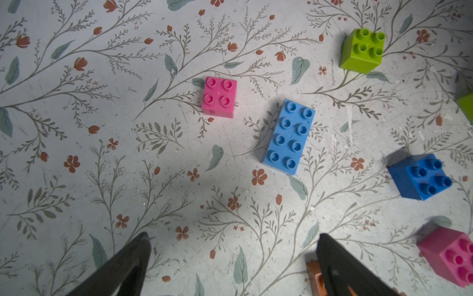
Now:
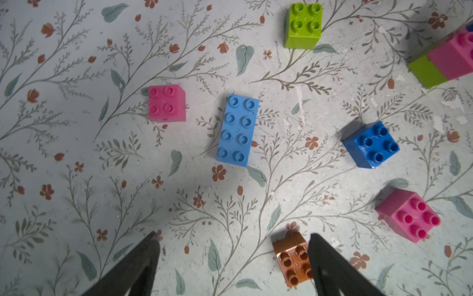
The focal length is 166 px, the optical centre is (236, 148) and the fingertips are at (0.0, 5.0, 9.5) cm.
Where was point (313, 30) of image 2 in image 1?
[375, 56]
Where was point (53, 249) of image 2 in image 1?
[64, 227]
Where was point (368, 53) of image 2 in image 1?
[418, 88]
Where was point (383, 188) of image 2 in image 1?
[426, 223]
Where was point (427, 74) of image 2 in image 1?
out of view
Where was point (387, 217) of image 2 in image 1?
[429, 255]
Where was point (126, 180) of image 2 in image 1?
[160, 167]
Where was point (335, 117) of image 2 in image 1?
[382, 142]
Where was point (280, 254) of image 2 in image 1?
[318, 278]
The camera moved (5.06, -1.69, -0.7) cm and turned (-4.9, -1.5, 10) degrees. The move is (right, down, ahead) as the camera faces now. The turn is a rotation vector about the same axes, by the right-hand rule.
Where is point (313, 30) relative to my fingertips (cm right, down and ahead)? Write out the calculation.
In image 1: (375, 56)
Lens distortion: small
Corrected for the turn = (375, 56) rotated by (4.9, 1.5, -10) degrees = (370, 8)
Disparity in x = 370 - 313 = 57 px
Pixels from centre = 370 - 236 = 134 px
Depth = (focal length * move right - pixels from centre * move ahead) / disparity = (166 * 5.06 - 134 * (-0.7)) / 57 = (839.96 - (-93.8)) / 57 = 933.76 / 57 = 16.4 cm
Right of the camera ~ 7.6 cm
Down from the camera ~ -10.9 cm
From the fingertips = (right, down, depth) - fingertips = (7.6, -10.9, 16.4) - (0.0, 5.0, 9.5) = (7.6, -15.9, 6.9) cm
Is that point where the fingertips would close? no
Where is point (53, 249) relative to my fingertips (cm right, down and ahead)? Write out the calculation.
In image 1: (64, 227)
Lens distortion: small
Corrected for the turn = (64, 227) rotated by (4.9, 1.5, -10) degrees = (94, 235)
Disparity in x = 94 - 53 = 41 px
Pixels from centre = 94 - 236 = -142 px
Depth = (focal length * move right - pixels from centre * move ahead) / disparity = (166 * 5.06 - (-142) * (-0.7)) / 41 = (839.96 - 99.4) / 41 = 740.56 / 41 = 18.1 cm
Right of the camera ~ -20.1 cm
Down from the camera ~ 10.3 cm
From the fingertips = (right, down, depth) - fingertips = (-20.1, 10.3, 18.1) - (0.0, 5.0, 9.5) = (-20.1, 5.3, 8.6) cm
Is that point where the fingertips would close? no
